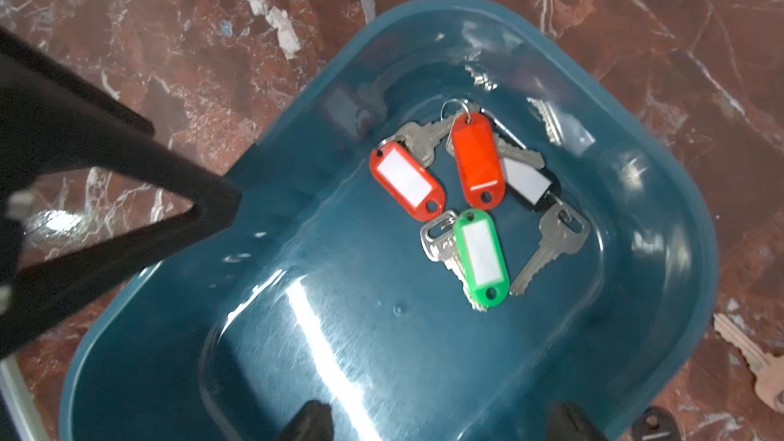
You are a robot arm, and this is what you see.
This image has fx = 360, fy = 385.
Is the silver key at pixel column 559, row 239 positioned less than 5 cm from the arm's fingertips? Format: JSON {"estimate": false}
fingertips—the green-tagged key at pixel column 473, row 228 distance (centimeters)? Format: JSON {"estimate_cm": 10.7}
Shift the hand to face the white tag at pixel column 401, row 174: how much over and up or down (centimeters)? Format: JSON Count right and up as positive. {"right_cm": -2.1, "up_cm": 1.5}
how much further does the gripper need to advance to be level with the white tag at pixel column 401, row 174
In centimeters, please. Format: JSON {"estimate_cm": 12.2}
